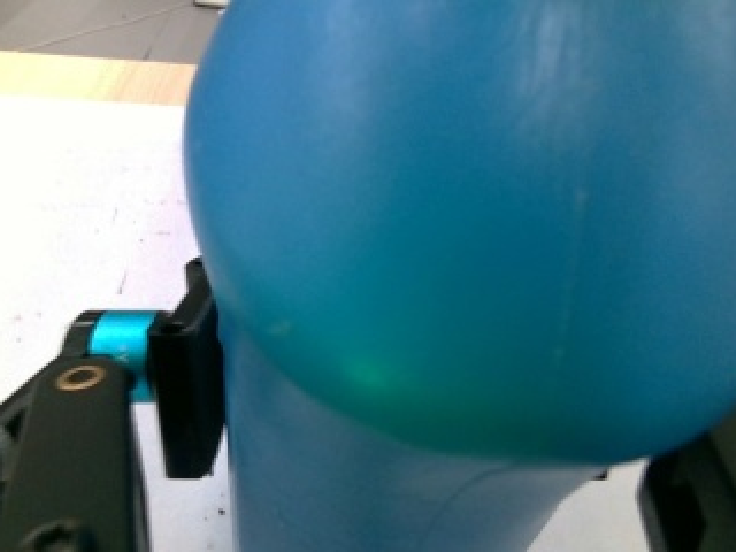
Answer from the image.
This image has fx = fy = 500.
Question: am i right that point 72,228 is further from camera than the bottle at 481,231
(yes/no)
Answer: Yes.

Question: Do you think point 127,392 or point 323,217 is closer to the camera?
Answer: Point 323,217.

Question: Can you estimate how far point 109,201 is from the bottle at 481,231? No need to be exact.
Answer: 274 millimetres.

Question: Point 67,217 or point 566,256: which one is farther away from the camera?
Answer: Point 67,217.

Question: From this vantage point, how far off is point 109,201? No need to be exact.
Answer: 270 millimetres.

